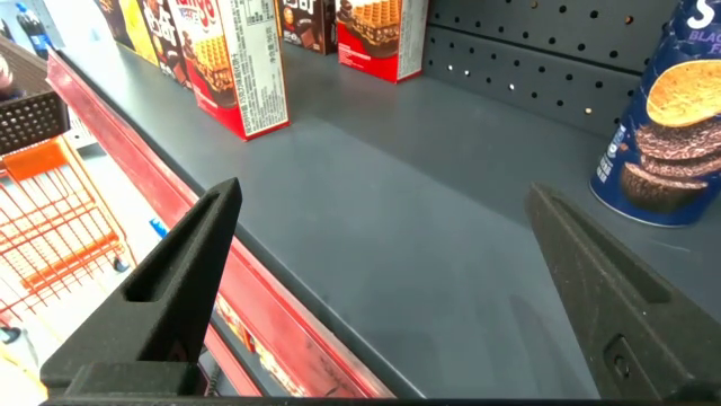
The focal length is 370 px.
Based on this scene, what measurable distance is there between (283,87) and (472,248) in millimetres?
215

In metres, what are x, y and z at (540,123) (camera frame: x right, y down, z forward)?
(0.176, -0.077, 0.363)

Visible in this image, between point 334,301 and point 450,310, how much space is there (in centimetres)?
6.8

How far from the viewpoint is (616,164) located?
0.27m

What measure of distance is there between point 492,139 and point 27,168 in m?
0.67

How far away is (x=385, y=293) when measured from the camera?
224 millimetres

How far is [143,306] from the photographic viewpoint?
7.5cm

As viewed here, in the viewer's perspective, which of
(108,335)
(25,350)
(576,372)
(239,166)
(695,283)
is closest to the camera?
(108,335)

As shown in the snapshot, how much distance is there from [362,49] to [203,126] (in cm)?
21.0

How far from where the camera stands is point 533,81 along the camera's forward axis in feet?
1.24

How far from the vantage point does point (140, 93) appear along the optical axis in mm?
417

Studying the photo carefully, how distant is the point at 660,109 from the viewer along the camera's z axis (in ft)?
0.77

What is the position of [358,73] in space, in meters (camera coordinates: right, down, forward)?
(-0.001, -0.158, 0.460)

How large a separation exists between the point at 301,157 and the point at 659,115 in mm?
259

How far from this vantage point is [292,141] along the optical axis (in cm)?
34.3

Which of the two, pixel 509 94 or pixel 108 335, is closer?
pixel 108 335

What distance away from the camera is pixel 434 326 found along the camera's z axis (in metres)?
0.21

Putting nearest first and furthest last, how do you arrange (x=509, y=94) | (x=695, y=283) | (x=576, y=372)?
1. (x=576, y=372)
2. (x=695, y=283)
3. (x=509, y=94)

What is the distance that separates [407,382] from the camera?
17.9 cm

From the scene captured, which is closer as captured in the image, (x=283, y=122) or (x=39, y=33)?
(x=283, y=122)

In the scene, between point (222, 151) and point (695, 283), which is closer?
point (695, 283)

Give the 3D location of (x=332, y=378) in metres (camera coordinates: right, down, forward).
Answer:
(-0.014, 0.093, 0.196)

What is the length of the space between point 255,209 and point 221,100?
125 mm
